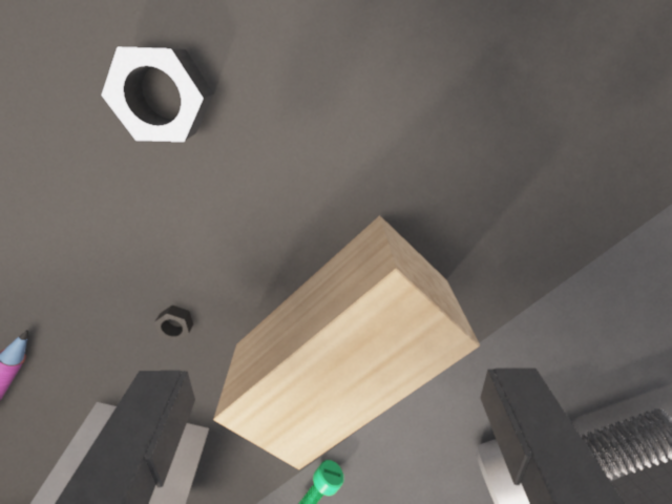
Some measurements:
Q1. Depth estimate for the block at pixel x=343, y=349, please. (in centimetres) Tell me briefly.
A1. Its depth is about 9.5 cm.

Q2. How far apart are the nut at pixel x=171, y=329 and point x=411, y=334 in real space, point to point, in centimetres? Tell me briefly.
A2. I get 7.9 cm.

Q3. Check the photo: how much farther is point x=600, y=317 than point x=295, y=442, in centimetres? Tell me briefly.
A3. Roughly 2.1 cm.

